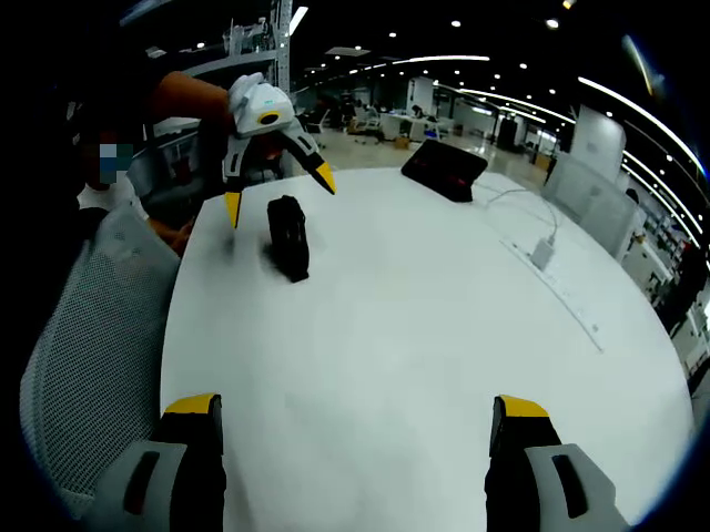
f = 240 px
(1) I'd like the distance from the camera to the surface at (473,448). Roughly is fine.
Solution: about 0.15 m
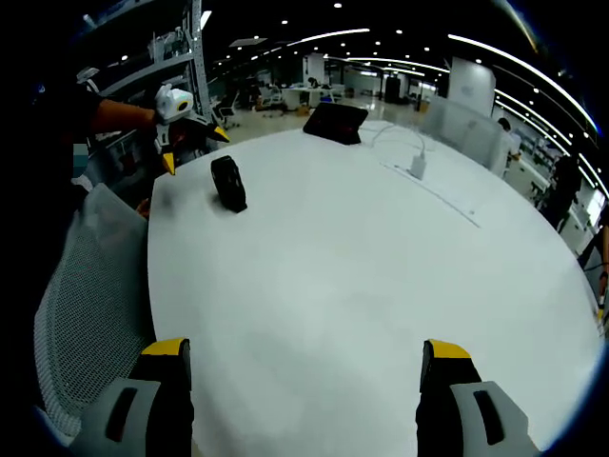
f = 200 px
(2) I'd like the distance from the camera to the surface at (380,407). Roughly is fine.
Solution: about 0.14 m
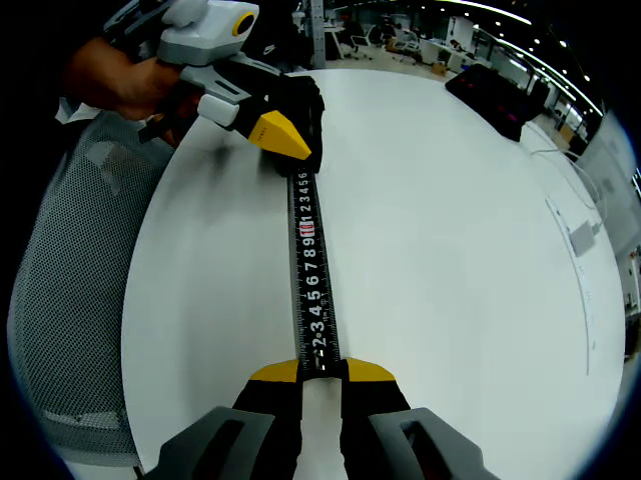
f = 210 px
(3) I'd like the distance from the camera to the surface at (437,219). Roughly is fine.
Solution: about 0.17 m
